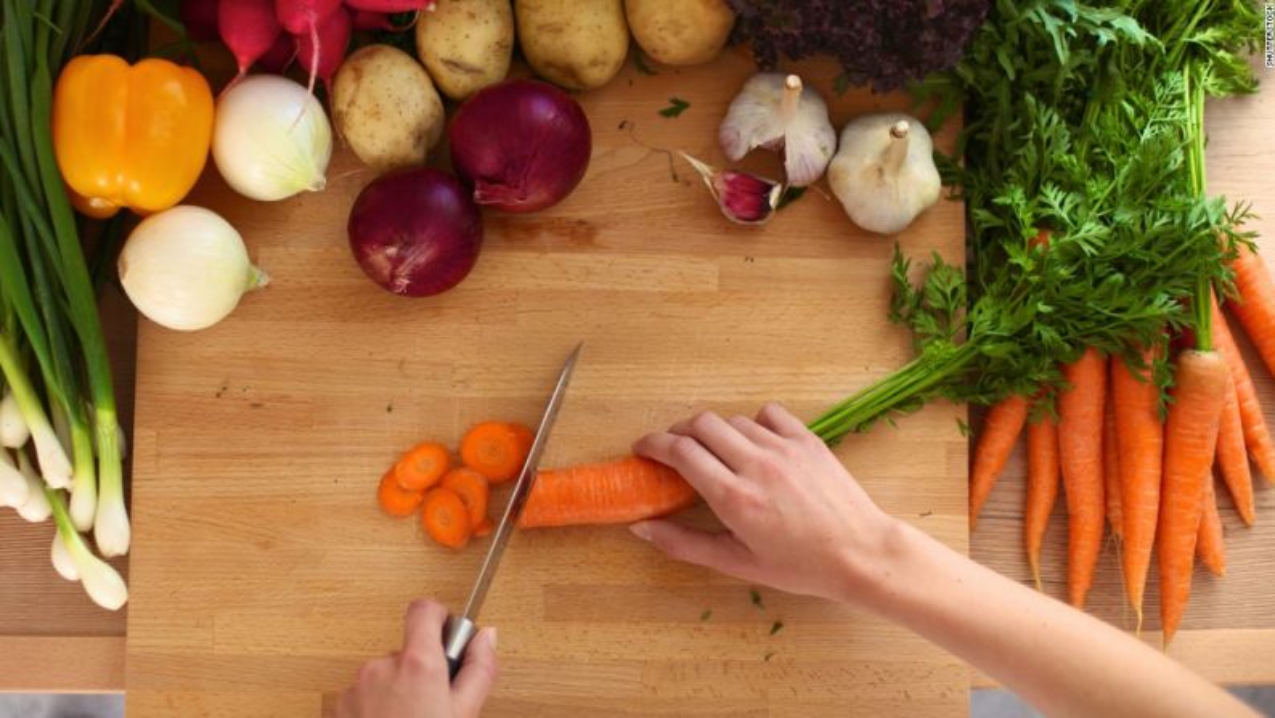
**Question:** How wide must the gripper open to fit around the yellow bell pepper at <130, 132>?
**Answer:** 9.4 cm.

**Question:** How long is the whole carrot at <1185, 476> from one end to the other?
**Answer:** 17.7 cm.

